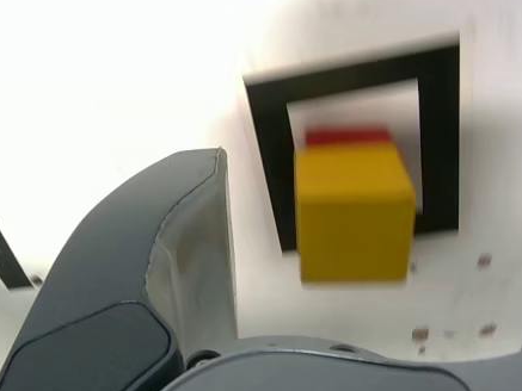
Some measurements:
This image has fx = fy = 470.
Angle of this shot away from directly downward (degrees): 31
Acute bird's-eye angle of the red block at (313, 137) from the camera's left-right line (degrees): 4
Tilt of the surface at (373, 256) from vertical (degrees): 89
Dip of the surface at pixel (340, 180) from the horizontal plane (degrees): 89
